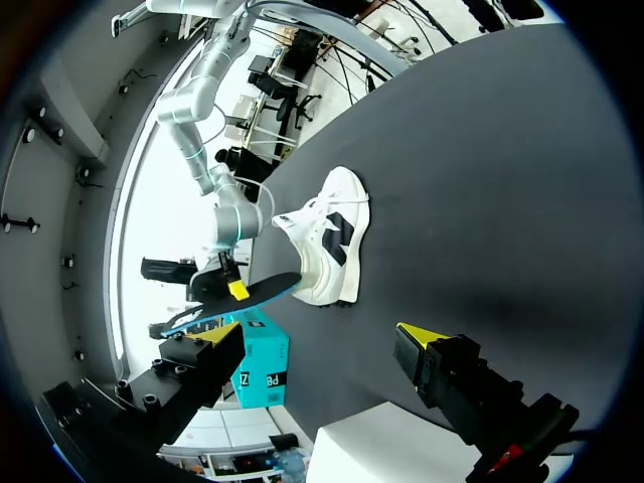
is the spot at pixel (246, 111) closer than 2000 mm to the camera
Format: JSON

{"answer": false}

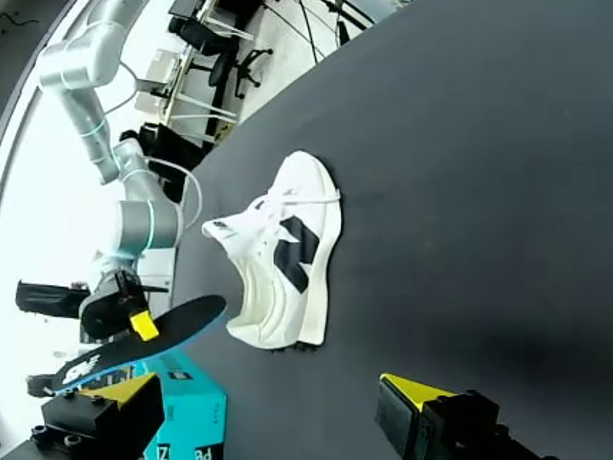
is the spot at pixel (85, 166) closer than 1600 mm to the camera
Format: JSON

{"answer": false}

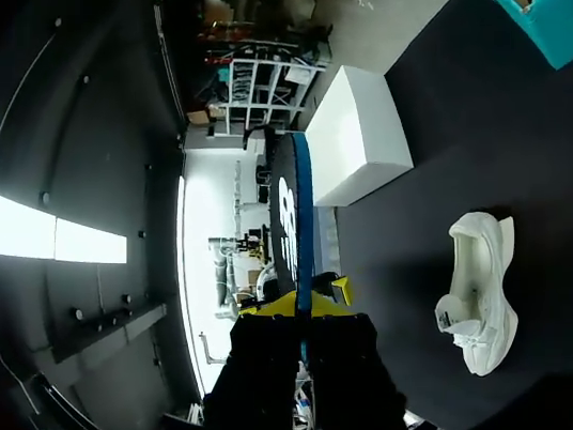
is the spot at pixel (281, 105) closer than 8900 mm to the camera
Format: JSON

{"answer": true}

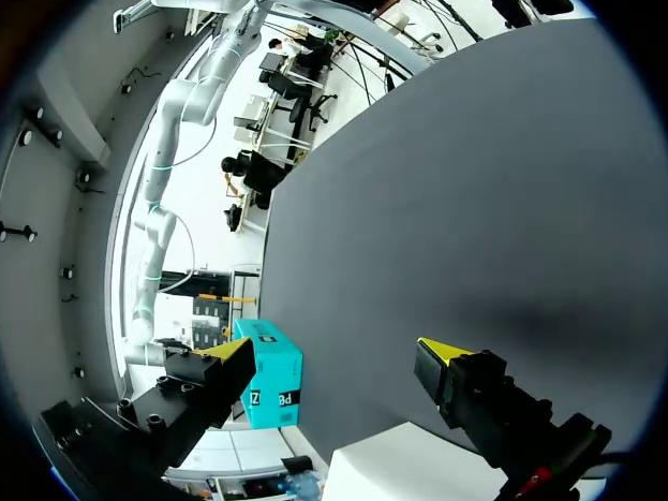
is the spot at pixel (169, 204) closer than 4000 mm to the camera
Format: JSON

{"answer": true}

